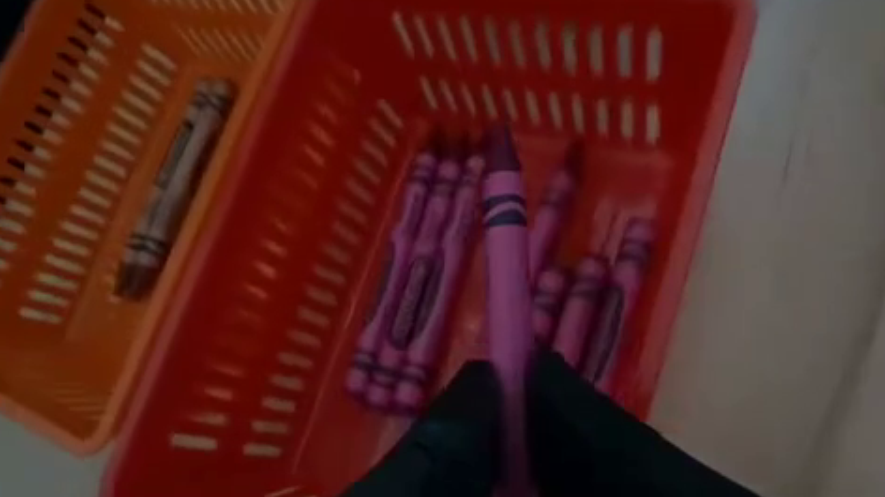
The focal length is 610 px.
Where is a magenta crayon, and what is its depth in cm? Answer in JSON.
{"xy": [420, 177], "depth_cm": 19.0}
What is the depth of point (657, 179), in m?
0.171
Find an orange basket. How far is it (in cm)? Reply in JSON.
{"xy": [158, 14], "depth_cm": 22.1}
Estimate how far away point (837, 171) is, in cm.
15.8
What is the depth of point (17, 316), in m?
0.209
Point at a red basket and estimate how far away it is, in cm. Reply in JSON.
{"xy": [597, 57], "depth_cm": 15.0}
